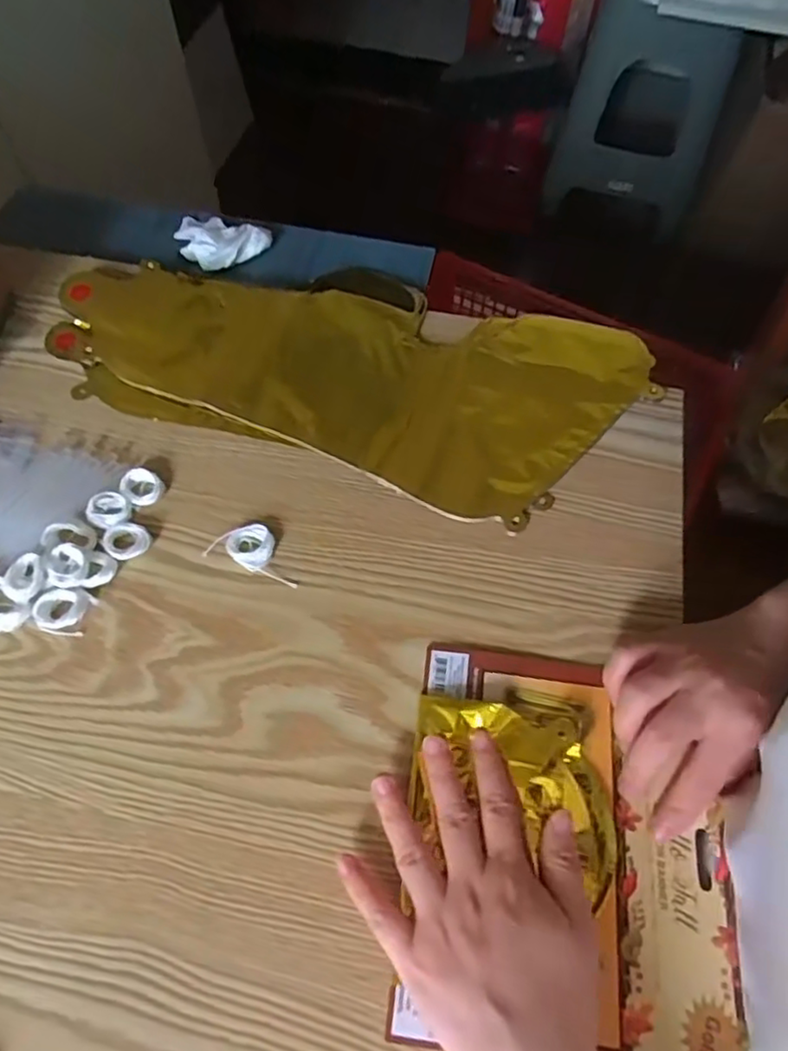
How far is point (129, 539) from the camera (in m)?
0.409
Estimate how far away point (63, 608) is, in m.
0.389
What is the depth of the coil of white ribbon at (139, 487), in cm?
43.2
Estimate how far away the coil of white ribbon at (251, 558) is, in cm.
41.5
